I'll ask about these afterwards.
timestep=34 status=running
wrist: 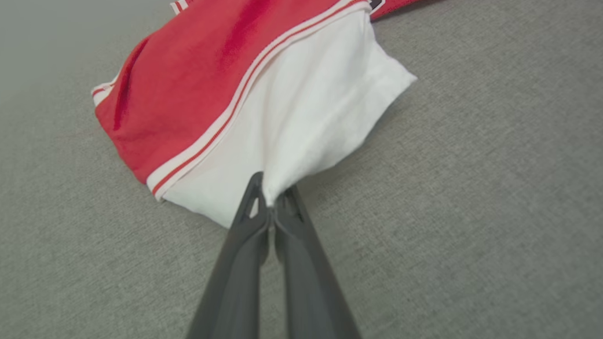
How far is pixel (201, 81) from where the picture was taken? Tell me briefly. The image puts pixel (201, 81) at a depth of 17.0 cm.
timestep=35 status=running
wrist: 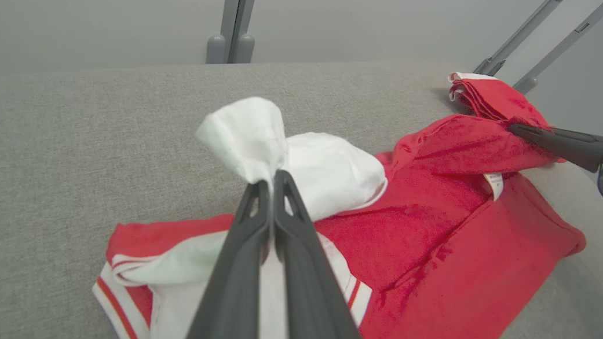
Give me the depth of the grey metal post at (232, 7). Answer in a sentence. The grey metal post at (232, 7) is at a depth of 55.0 cm.
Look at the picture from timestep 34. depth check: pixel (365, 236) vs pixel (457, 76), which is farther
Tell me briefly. For pixel (365, 236) versus pixel (457, 76), the deeper object is pixel (457, 76).
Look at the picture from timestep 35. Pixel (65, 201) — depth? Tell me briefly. The distance between the lens and pixel (65, 201) is 18.3 cm.
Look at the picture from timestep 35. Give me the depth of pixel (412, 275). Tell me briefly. The camera depth at pixel (412, 275) is 22.6 cm.
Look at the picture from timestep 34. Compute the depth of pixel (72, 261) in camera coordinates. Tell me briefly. Along the camera's viewing axis, pixel (72, 261) is 15.9 cm out.
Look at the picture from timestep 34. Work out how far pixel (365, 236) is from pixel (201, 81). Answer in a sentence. The segment joining pixel (365, 236) and pixel (201, 81) has a length of 13.1 cm.
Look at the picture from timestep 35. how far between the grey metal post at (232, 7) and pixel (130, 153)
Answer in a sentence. The 3D distance between the grey metal post at (232, 7) and pixel (130, 153) comes to 45.7 cm.
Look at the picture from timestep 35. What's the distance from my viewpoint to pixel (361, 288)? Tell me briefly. The range from the camera to pixel (361, 288) is 20.2 cm.
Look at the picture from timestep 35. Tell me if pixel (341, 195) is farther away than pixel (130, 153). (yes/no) no
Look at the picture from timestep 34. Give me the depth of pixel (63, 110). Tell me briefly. Pixel (63, 110) lies at roughly 23.9 cm from the camera.
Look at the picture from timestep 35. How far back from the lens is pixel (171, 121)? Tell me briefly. Pixel (171, 121) is at a depth of 25.8 cm.
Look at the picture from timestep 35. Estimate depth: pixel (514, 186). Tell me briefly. From the lens, pixel (514, 186) is about 33.1 cm away.
